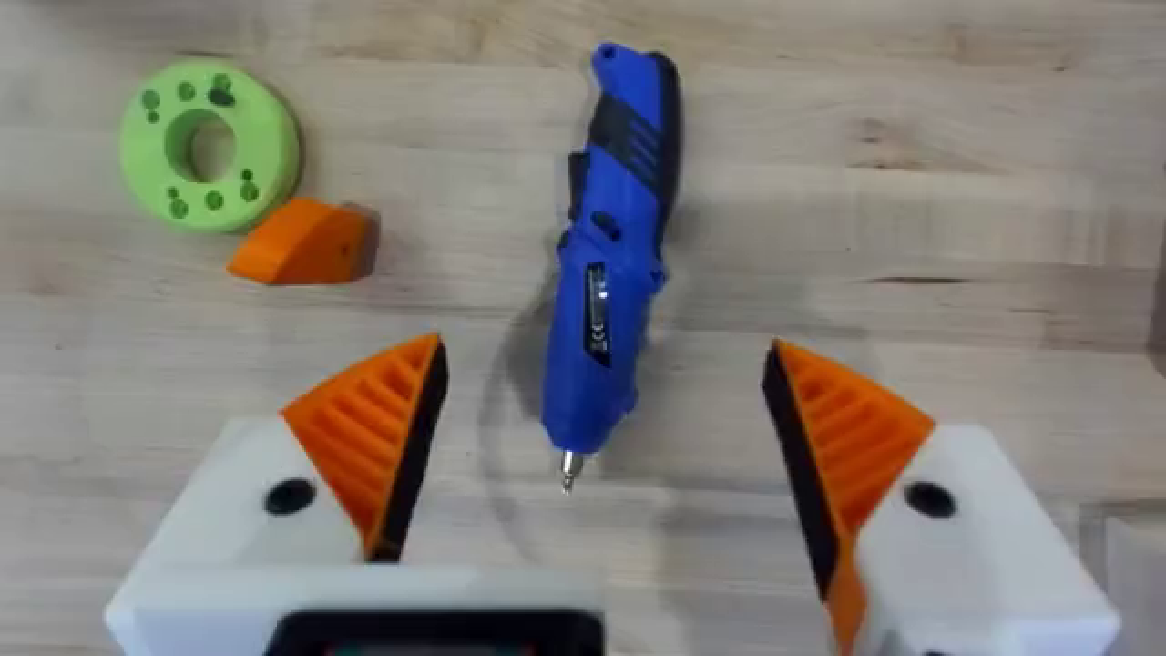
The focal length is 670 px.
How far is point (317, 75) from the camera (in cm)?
36.2
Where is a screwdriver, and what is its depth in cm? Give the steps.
Location: (611, 274)
Edge pixels: (577, 474), (642, 52)
Size in the image = √((642 − 577)² + (474 − 52)²) = 427 px
Real size ≈ 21.4 cm
Distance from the camera = focal length × real size / size in the image = 670 × 21.4 / 427 = 33.6 cm
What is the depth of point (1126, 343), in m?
0.358
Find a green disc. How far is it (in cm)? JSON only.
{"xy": [210, 143], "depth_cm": 36.4}
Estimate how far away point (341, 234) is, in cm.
32.9
